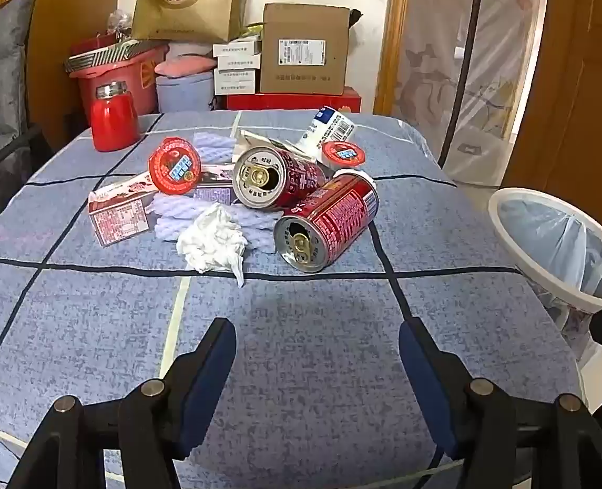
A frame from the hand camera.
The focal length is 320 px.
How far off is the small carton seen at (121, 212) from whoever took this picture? It's roughly 25.3cm from the lens.
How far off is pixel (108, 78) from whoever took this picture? It's roughly 67.1cm from the lens.
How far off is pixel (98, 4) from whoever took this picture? It's roughly 66.8cm from the lens.
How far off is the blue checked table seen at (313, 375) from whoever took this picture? It's roughly 17.8cm from the lens.
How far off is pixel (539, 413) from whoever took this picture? It's roughly 6.0cm from the lens.
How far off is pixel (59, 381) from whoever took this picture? It's roughly 15.1cm from the lens.
